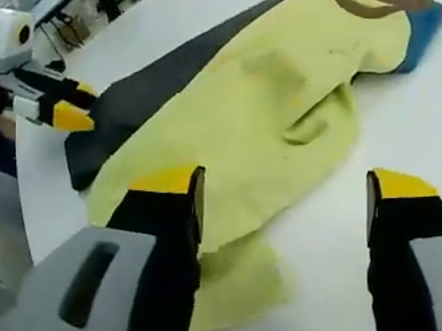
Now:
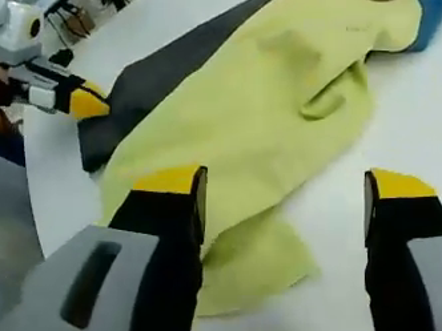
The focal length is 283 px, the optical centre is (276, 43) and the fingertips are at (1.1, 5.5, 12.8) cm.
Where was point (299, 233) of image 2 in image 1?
[282, 257]
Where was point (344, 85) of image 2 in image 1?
[328, 109]
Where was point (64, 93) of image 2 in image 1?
[47, 105]
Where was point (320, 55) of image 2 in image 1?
[304, 78]
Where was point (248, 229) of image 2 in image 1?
[232, 250]
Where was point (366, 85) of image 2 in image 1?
[352, 109]
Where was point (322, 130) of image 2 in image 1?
[305, 155]
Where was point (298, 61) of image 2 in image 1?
[283, 84]
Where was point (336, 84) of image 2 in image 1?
[320, 108]
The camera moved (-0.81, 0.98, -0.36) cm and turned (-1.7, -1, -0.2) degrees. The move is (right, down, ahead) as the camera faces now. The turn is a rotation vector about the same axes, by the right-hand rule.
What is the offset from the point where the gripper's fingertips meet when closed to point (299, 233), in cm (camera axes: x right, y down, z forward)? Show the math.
Match in image 1: (282, 257)
Lens distortion: too large to triangulate
Depth: about 13.6 cm
Right of the camera: about 1.4 cm
Down from the camera: about 11.0 cm
Offset = (right, down, depth) - fingertips = (1.4, 11.0, 13.6) - (1.1, 5.5, 12.8) = (0.3, 5.5, 0.8) cm
Is that point where the fingertips would close? no
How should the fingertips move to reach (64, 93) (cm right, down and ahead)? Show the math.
Match in image 1: (47, 105)
Lens distortion: too large to triangulate
Depth: about 23.4 cm
Right of the camera: about -22.4 cm
Down from the camera: about 5.3 cm
Offset = (right, down, depth) - fingertips = (-22.4, 5.3, 23.4) - (1.1, 5.5, 12.8) = (-23.5, -0.2, 10.6) cm
Is that point where the fingertips would close? no
